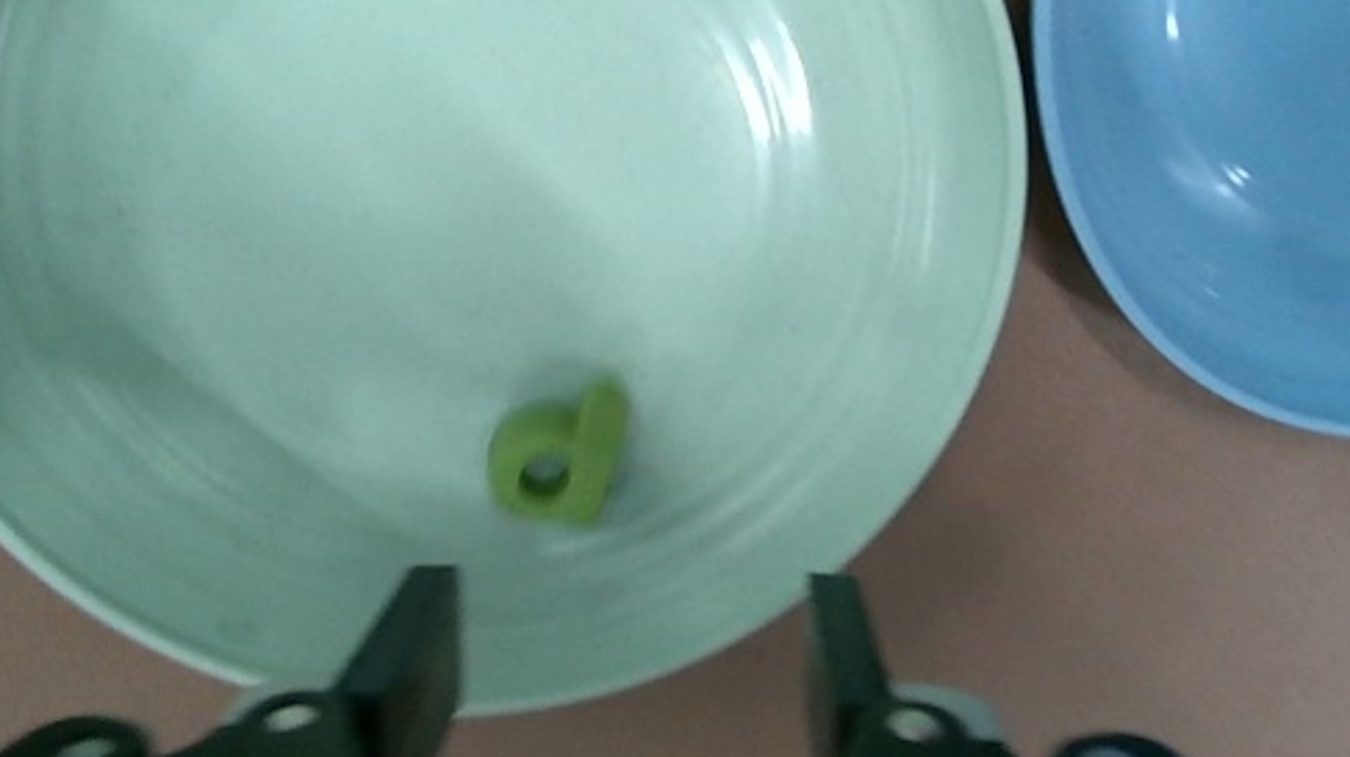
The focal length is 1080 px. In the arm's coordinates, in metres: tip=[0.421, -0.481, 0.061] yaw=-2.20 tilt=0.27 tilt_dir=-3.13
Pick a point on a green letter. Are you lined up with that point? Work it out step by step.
Green letter: at (558, 458)
Spot straight below the gripper: (602, 480)
Error right in the picture ~ -0.008 m
Error up in the picture ~ 0.003 m
Picture right, in the arm's axes = (cos(yaw), sin(yaw)) = (cos(-2.20), sin(-2.20)) = (-0.589, -0.808)
Picture up, in the arm's axes = (-sin(yaw), cos(yaw)) = (0.808, -0.589)
Move = error right * picture right + error up * picture up = -0.008 * (-0.589, -0.808) + 0.003 * (0.808, -0.589) = (0.007, 0.005) m
Target = tip + move = (0.421, -0.481) + (0.007, 0.005) = (0.428, -0.476) m
Distance to move = sqrt(0.007**2 + 0.005**2) = 0.009 m
Lined up (within 0.02 m)? 0.009 < 0.02, so yes
